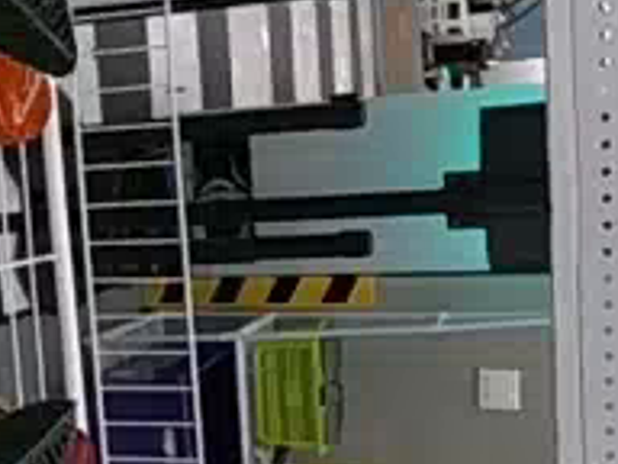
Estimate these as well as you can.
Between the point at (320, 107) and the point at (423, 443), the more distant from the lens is the point at (423, 443).
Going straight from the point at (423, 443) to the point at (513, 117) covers 1.20 m.
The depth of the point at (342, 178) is 2.18 m.
